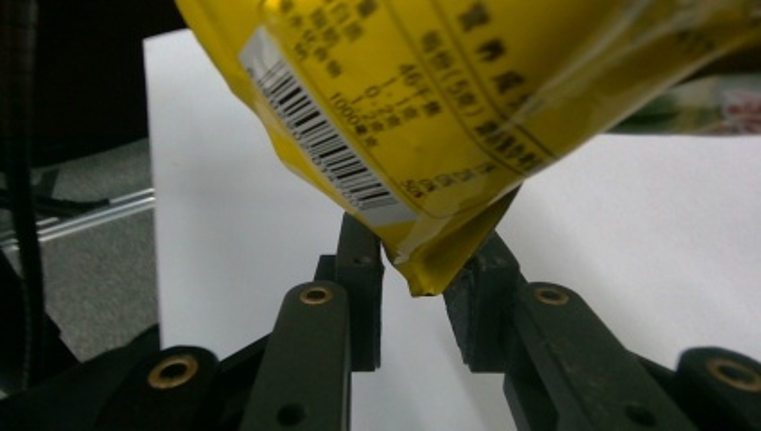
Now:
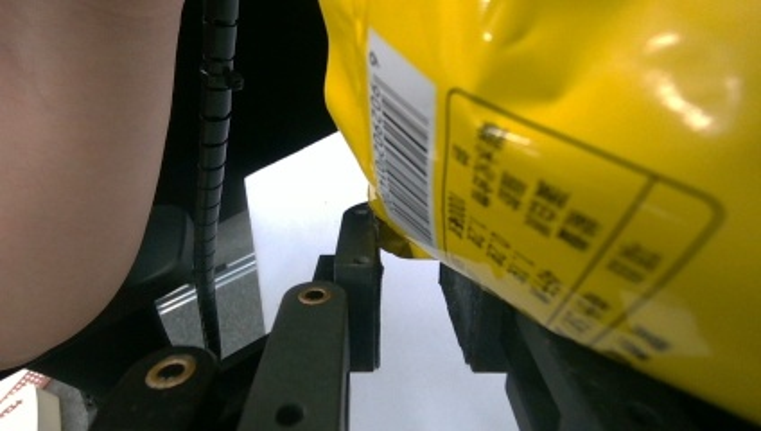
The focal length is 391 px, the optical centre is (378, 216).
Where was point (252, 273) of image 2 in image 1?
[143, 212]
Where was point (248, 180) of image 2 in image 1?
[149, 48]
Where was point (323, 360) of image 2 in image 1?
on the gripper
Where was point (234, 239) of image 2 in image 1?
[122, 175]
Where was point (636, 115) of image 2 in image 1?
out of view
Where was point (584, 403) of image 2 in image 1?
on the gripper
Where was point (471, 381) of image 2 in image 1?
hidden
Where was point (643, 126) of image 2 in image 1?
out of view
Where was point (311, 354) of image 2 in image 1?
on the gripper
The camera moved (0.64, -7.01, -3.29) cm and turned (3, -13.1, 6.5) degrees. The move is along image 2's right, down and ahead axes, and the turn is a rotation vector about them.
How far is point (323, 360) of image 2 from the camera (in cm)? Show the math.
In image 1: it moves with the camera, so can't triangulate
Depth ≈ 5.9 cm
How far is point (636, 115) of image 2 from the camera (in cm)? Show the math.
In image 1: out of view, so can't triangulate
Depth ≈ 3.9 cm
